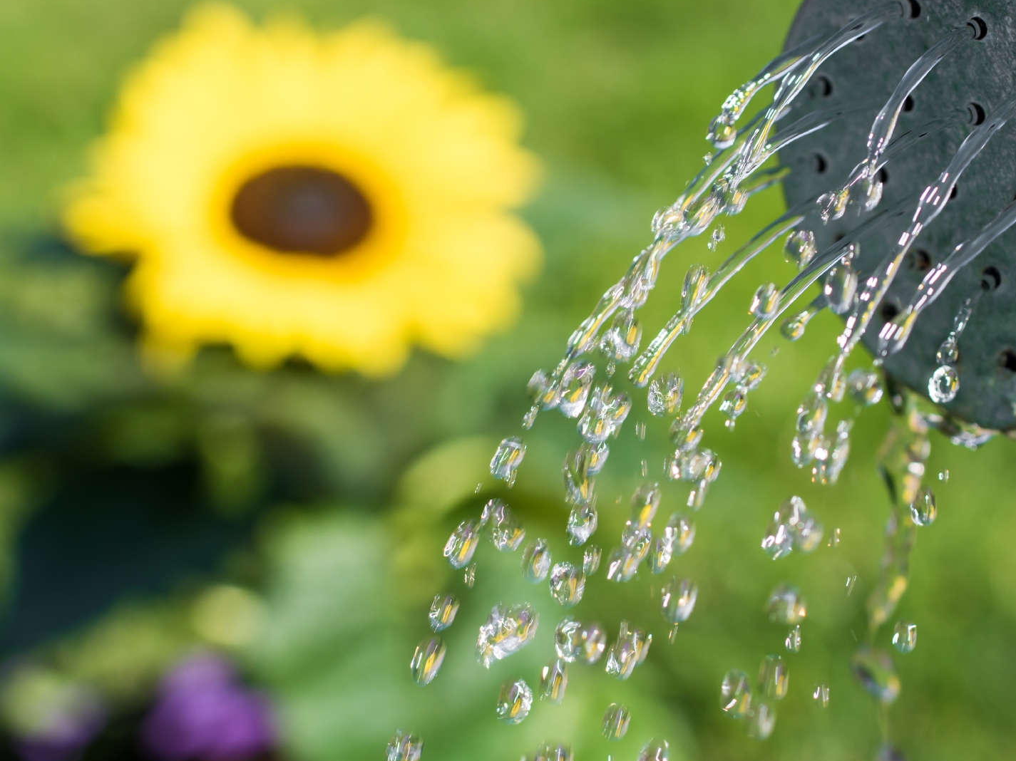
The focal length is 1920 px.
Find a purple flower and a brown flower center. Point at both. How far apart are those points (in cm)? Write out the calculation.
Purple flower: pixel (207, 716), depth ≈ 60.5 cm
Brown flower center: pixel (302, 211), depth ≈ 60.2 cm
Gap across the image ≈ 16.1 cm
Depth gap = 60.5 − 60.2 = 0.3 cm
Total distance = √(gap across the image² + depth gap²) = √(16.1² + 0.3²) = 16.1 cm
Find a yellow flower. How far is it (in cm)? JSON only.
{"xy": [311, 197], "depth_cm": 60.7}
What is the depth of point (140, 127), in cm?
61.7
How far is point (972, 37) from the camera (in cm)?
37.3
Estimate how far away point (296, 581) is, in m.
0.584
